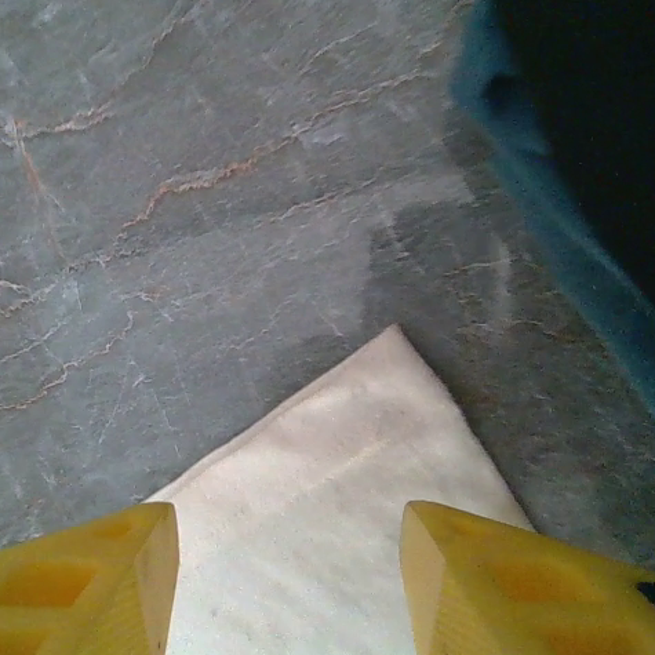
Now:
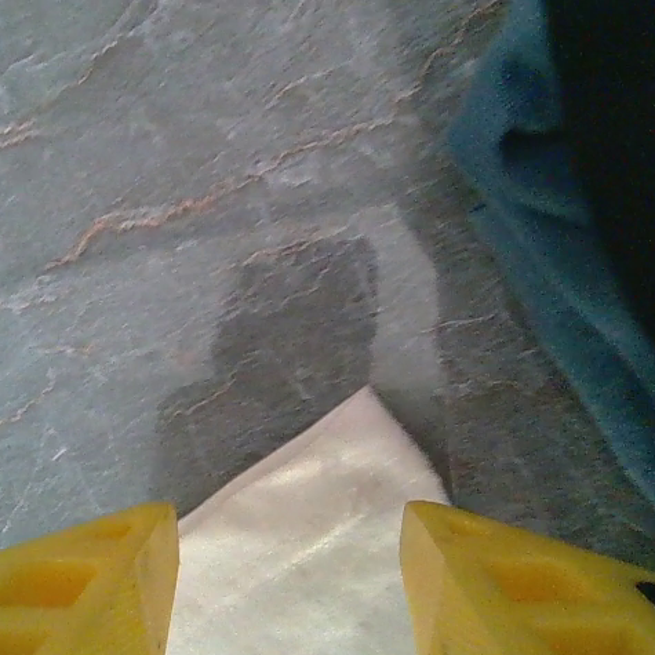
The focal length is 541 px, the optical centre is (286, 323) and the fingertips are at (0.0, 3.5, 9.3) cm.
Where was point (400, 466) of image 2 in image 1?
[423, 397]
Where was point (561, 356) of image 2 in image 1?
[574, 297]
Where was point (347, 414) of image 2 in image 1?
[374, 350]
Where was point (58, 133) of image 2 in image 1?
[129, 111]
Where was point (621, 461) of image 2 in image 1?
[638, 397]
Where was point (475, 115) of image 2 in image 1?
[468, 64]
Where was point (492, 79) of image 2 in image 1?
[480, 28]
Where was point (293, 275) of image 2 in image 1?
[326, 225]
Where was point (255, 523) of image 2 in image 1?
[293, 443]
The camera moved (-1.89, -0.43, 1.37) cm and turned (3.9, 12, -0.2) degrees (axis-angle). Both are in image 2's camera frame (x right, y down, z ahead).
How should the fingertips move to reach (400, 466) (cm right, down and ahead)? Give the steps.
Match in image 1: (423, 397)
Lens distortion: small
Without the rotation = (423, 397) rotated by (-3.9, -12, 0.2) degrees = (307, 433)
Disparity in x = 307 - 400 = -93 px
Pixels from centre = 307 - 286 = 21 px
Depth = (focal length * move right - pixels from centre * move ahead) / disparity = (541 * (-1.89) - 21 * 1.37) / (-93) = (-1022.49 - 28.77) / (-93) = -1051.26 / (-93) = 11.3 cm
Right of the camera = (x - centre x) * depth / focal length = (400 - 286) * 11.3 / 541 = 2.4 cm
Down from the camera = (y - centre y) * depth / focal length = (466 - 323) * 11.3 / 541 = 3.0 cm
Offset = (right, down, depth) - fingertips = (2.4, 3.0, 11.3) - (0.0, 3.5, 9.3) = (2.4, -0.5, 2.0) cm
Between the fingers? no
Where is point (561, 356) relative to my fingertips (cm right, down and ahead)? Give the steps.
Match in image 1: (574, 297)
Lens distortion: small
Without the rotation = (574, 297) rotated by (-3.9, -12, 0.2) degrees = (441, 335)
Disparity in x = 441 - 561 = -120 px
Pixels from centre = 441 - 286 = 155 px
Depth = (focal length * move right - pixels from centre * move ahead) / disparity = (541 * (-1.89) - 155 * 1.37) / (-120) = (-1022.49 - 212.35) / (-120) = -1234.84 / (-120) = 10.3 cm
Right of the camera = (x - centre x) * depth / focal length = (561 - 286) * 10.3 / 541 = 5.2 cm
Down from the camera = (y - centre y) * depth / focal length = (356 - 323) * 10.3 / 541 = 0.6 cm
Offset = (right, down, depth) - fingertips = (5.2, 0.6, 10.3) - (0.0, 3.5, 9.3) = (5.2, -2.9, 1.0) cm
Between the fingers? no
